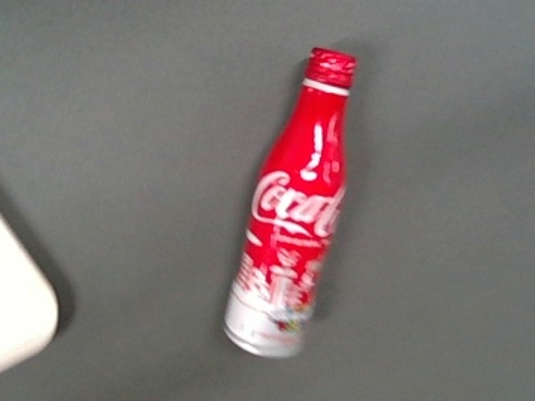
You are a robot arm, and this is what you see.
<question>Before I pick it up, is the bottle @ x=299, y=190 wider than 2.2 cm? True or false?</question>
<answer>true</answer>
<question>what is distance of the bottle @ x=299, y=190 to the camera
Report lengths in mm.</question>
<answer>Measured from the camera, the bottle @ x=299, y=190 is 326 mm away.</answer>
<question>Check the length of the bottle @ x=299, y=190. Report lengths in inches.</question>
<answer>End to end, the bottle @ x=299, y=190 spans about 7.4 in.</answer>
